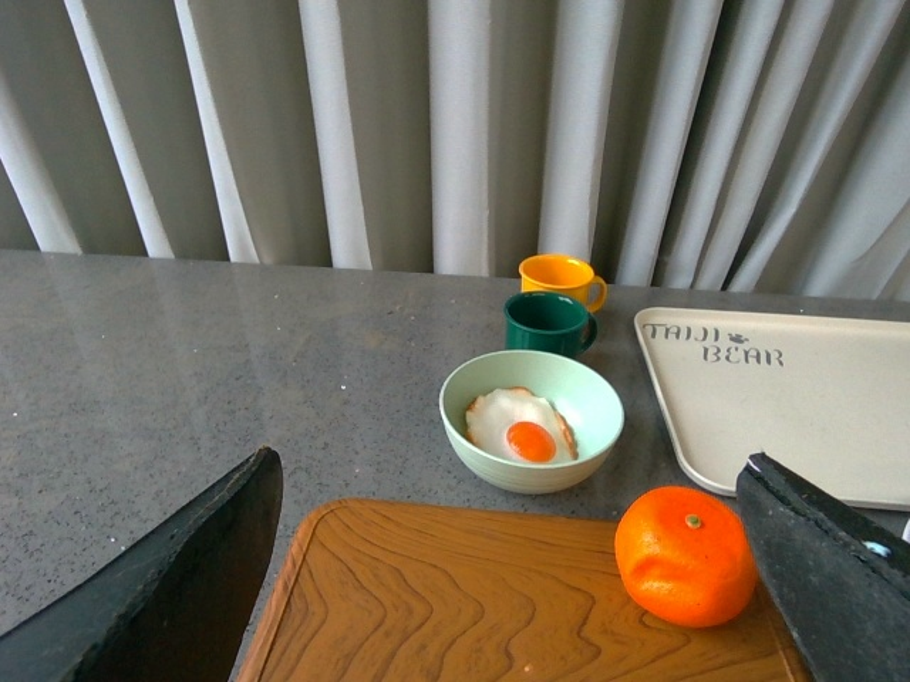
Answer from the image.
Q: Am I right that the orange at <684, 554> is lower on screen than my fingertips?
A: yes
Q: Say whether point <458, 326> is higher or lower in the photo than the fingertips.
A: higher
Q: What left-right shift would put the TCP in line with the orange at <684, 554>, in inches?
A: right by 4.3
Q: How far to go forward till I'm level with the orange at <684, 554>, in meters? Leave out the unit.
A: 0.119
